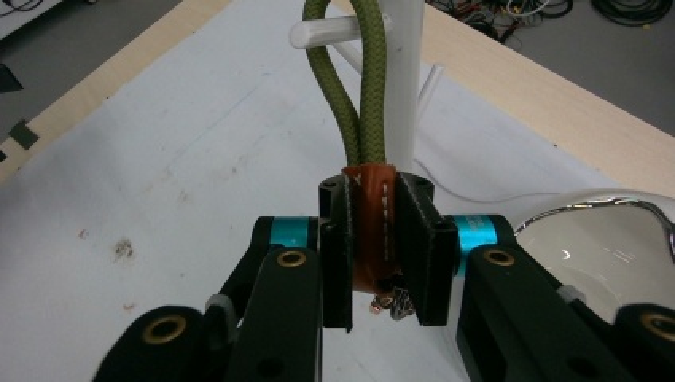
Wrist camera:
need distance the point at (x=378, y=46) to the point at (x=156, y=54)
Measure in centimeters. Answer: About 43.6 cm, straight-line.
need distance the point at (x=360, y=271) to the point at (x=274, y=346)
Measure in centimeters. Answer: About 5.3 cm, straight-line.
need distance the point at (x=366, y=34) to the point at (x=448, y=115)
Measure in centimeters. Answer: About 22.6 cm, straight-line.
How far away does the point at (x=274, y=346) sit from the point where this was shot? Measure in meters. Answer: The point at (x=274, y=346) sits about 0.051 m away.
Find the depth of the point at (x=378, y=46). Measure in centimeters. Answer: 10.1 cm or so.
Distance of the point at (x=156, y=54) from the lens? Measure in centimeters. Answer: Looks like 43.9 cm.
